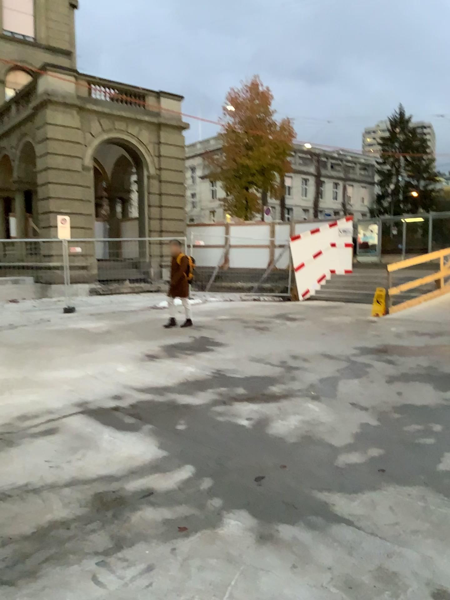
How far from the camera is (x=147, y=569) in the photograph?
2389mm

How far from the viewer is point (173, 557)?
8.09 feet

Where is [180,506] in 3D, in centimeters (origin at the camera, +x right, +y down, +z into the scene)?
(-26, 126, 294)

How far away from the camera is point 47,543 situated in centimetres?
262

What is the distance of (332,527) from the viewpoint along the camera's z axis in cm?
267

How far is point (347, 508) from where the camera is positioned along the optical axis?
2.85 meters

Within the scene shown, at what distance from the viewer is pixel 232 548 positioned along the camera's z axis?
8.30 ft

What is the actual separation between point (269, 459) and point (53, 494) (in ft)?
4.81

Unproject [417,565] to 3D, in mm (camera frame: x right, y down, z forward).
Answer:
(910, 1278, 2346)

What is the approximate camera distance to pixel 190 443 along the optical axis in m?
3.93

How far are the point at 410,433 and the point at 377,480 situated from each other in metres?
0.95

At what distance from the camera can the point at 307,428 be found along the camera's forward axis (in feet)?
13.7

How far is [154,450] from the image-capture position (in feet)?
12.5

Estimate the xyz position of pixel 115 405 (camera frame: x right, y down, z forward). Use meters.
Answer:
(-1.09, 1.11, 4.95)
